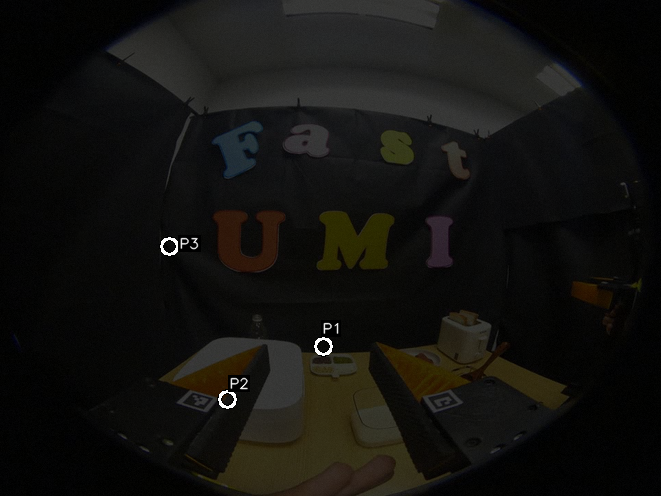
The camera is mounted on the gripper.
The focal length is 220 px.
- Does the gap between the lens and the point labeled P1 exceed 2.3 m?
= no
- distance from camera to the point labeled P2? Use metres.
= 0.068
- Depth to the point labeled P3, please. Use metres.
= 0.790
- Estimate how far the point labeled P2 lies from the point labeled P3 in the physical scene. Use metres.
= 0.992
